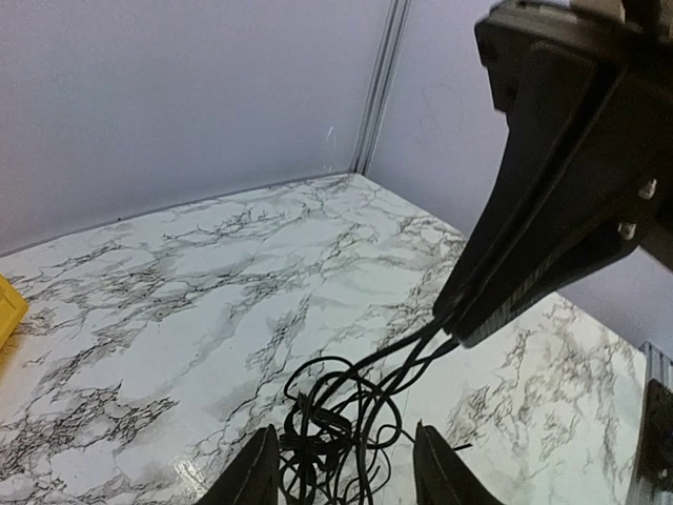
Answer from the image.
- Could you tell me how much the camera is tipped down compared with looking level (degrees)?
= 33
